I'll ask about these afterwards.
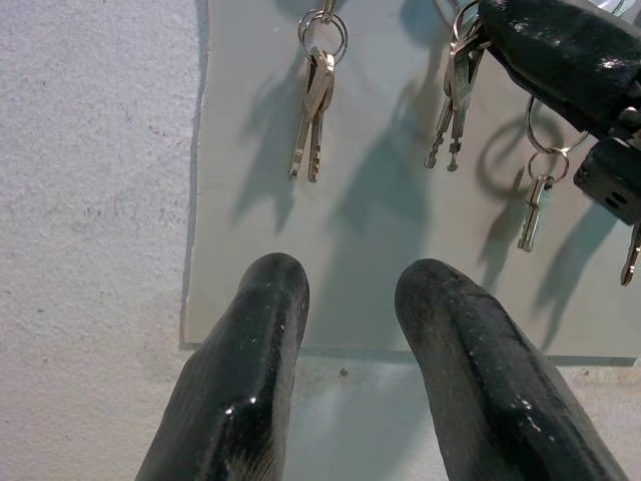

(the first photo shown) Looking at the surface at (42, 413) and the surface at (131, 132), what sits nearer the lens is the surface at (131, 132).
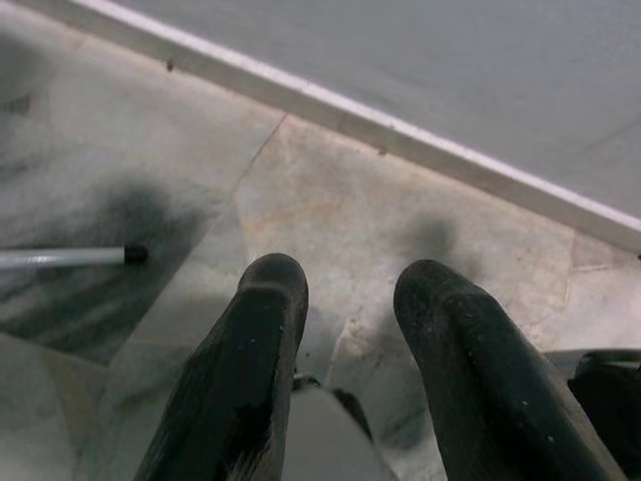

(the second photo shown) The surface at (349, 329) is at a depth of 0.658 meters.
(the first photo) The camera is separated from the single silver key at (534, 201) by 0.217 meters.
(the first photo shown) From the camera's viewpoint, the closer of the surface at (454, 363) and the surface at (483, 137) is the surface at (454, 363).
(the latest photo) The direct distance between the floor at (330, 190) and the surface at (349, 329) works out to 0.231 meters.
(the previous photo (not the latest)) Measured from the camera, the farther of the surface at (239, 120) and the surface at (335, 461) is the surface at (335, 461).
